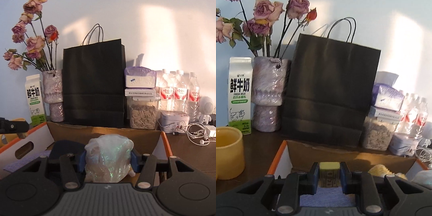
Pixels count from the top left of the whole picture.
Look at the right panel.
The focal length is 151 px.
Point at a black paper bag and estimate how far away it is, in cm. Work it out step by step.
Pixel: (331, 91)
Opposite edges: (287, 84), (371, 100)
Size in the image = sqrt((371 - 287)**2 + (100 - 84)**2) = 86 px
Physical size ~ 25.8 cm
Distance = focal length * physical size / size in the image = 151 * 25.8 / 86 = 45.3 cm
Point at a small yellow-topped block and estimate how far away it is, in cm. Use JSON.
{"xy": [329, 174], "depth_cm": 12.7}
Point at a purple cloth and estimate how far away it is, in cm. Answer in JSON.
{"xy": [329, 198], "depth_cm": 20.5}
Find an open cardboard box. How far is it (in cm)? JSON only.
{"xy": [351, 157], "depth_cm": 31.9}
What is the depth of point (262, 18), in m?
0.258
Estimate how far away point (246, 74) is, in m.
0.356
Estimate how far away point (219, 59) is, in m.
0.454
